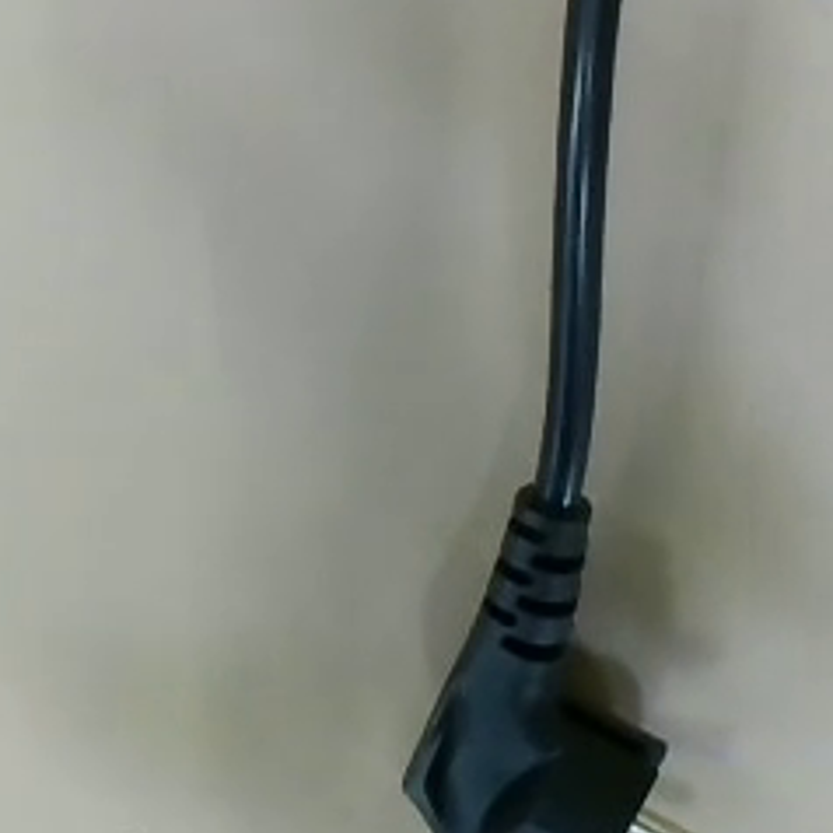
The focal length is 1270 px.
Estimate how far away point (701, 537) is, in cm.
19.6
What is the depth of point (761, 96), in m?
0.173
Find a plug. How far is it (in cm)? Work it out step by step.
Position in the image: (526, 778)
Edges: (408, 794), (614, 715)
Span in pixels = √((614 − 408)² + (794 − 715)²) = 221 px
Real span ≈ 3.3 cm
Depth = focal length × real span / span in pixels = 1270 × 3.3 / 221 = 19.0 cm
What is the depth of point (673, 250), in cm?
18.1
